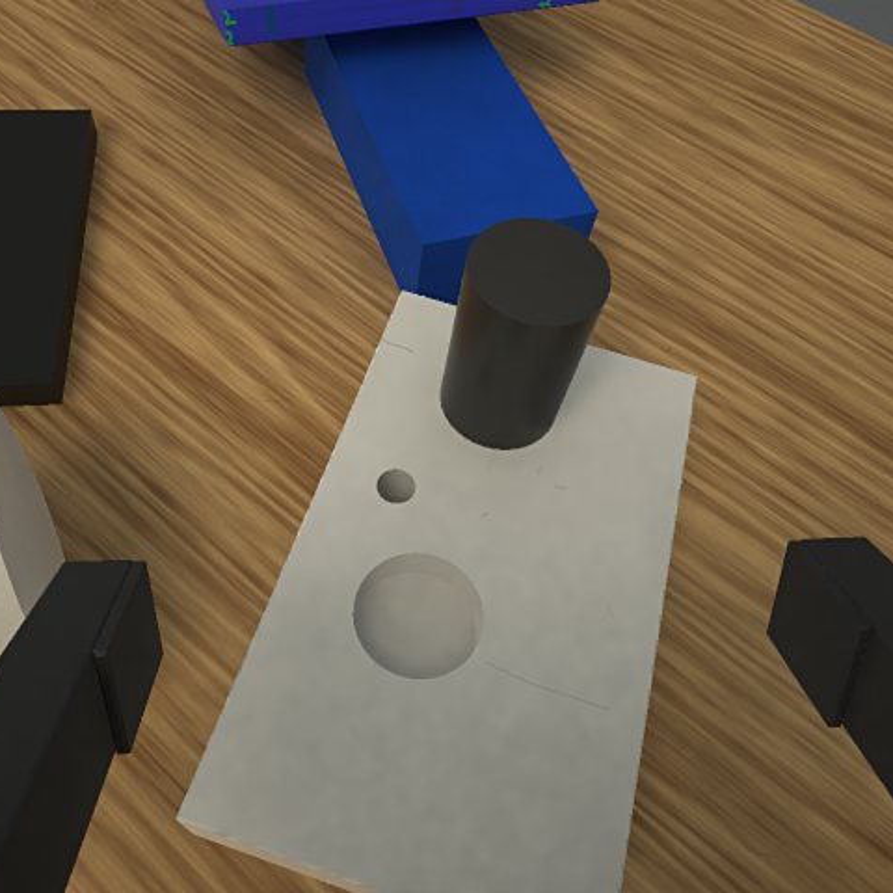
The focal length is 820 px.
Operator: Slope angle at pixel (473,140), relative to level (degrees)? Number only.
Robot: 0
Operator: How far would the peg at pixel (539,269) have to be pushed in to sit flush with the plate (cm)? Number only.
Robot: 4.1
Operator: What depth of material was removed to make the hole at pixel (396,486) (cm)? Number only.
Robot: 1.2
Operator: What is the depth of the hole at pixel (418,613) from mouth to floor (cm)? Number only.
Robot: 1.0
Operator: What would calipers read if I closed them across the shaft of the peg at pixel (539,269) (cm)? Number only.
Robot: 2.6
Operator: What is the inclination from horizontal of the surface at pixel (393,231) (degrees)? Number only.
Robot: 90
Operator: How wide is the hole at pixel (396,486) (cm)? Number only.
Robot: 0.8
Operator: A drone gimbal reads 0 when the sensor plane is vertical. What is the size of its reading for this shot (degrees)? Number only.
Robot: 58
